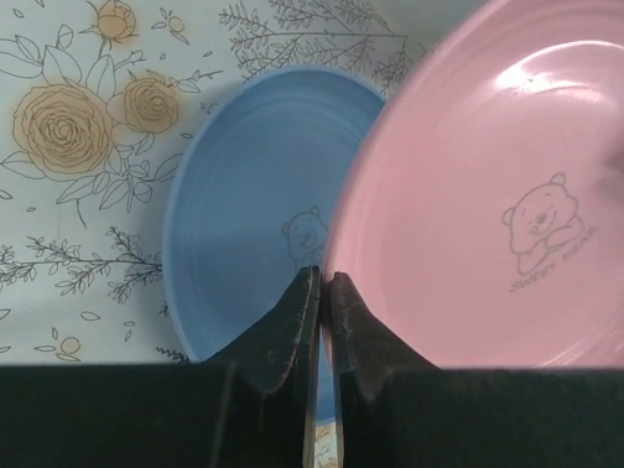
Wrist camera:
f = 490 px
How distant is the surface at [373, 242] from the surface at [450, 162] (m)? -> ~0.04 m
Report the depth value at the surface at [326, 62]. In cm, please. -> ~30 cm
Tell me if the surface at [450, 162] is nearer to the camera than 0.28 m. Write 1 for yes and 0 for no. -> 1
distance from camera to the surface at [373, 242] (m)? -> ~0.16 m
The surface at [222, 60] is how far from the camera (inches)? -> ~10 in
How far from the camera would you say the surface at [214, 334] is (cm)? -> ~24 cm
